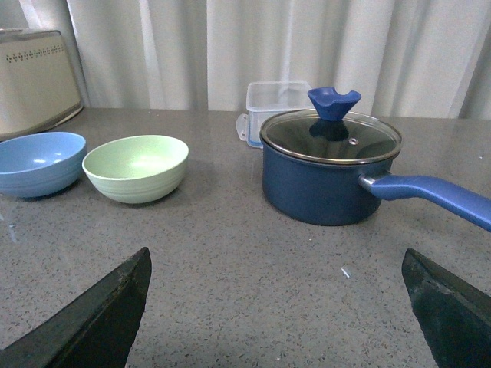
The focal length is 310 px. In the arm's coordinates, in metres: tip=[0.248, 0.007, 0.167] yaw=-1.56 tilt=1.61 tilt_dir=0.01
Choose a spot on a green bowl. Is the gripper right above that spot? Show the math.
Green bowl: at (136, 168)
Going straight down, the gripper lands: below the image
Error right in the image ≈ -0.179 m
Error up in the image ≈ 0.343 m
Image right, in the arm's axes = (cos(yaw), sin(yaw)) = (cos(-1.56), sin(-1.56)) = (0.011, -1.000)
Image up, in the arm's axes = (-sin(yaw), cos(yaw)) = (1.000, 0.011)
Move = error right * image right + error up * image up = -0.179 * (0.011, -1.000) + 0.343 * (1.000, 0.011) = (0.341, 0.183) m
New position = tip + move = (0.248, 0.007) + (0.341, 0.183) = (0.589, 0.190) m
Length of the move = sqrt(0.341^2 + 0.183^2) = 0.387 m
Lined up (within 0.02 m)? 0.387 >= 0.02, so no
